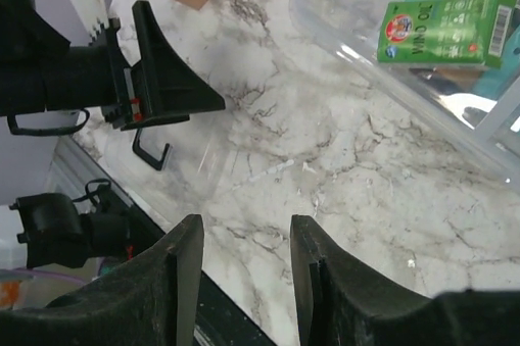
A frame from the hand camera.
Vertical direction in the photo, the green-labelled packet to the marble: down.
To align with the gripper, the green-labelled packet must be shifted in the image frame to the left.
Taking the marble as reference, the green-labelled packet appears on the right side in the photo.
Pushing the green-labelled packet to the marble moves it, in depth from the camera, farther
